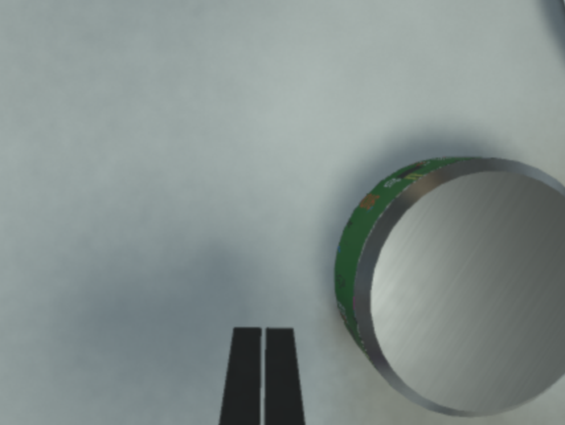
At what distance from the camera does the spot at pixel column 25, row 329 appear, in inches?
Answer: I'd estimate 7.1 inches.
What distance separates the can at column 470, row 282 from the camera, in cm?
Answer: Depth: 16.4 centimeters.
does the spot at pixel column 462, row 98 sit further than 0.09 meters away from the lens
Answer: Yes.
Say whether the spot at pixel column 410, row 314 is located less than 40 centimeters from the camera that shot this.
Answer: Yes.
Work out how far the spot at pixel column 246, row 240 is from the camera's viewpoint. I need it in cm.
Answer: I'd estimate 18.7 centimeters.
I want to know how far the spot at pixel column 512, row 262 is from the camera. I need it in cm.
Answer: Its depth is about 16.5 centimeters.
